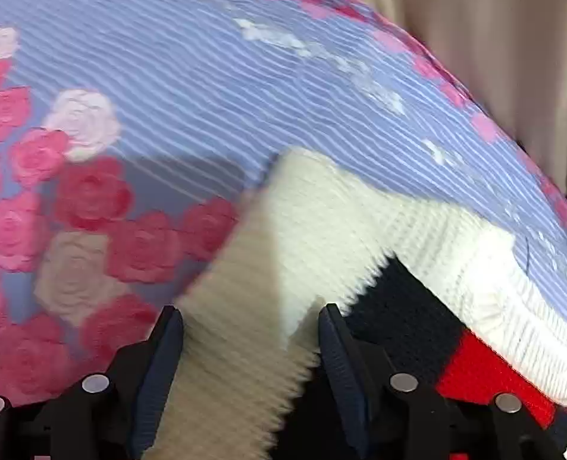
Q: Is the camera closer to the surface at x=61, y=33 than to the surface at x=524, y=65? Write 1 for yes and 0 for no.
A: 1
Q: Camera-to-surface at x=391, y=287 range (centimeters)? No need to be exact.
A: 16
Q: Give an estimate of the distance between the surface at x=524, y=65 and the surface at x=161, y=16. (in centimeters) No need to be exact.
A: 29
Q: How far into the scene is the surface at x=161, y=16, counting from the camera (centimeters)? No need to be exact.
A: 20
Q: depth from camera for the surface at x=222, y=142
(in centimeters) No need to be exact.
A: 18
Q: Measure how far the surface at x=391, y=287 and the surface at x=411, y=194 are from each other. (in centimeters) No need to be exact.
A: 8
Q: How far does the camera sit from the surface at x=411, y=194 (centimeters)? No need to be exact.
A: 21
